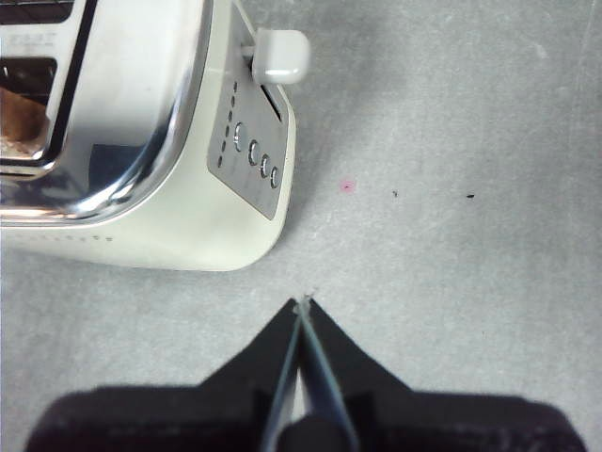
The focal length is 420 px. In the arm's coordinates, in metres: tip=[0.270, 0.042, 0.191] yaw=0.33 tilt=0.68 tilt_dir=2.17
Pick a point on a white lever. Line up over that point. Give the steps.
White lever: pixel (281, 55)
Spot straight below the gripper: (358, 328)
Gap right in the image ≈ -0.023 m
Gap up in the image ≈ 0.127 m
Image right, in the arm's axes = (cos(yaw), sin(yaw)) = (cos(0.33), sin(0.33)) = (0.946, 0.324)
Image up, in the arm's axes = (-sin(yaw), cos(yaw)) = (-0.324, 0.946)
Move = gap right × image right + gap up × image up = -0.023 × (0.946, 0.324) + 0.127 × (-0.324, 0.946) = (-0.063, 0.113) m
Goal = tip + move = (0.270, 0.042) + (-0.063, 0.113) = (0.207, 0.155) m
Distance to move = √((-0.063)² + 0.113²) = 0.129 m
Lined up to begin with (within 0.02 m)? 0.129 ≥ 0.02, so no
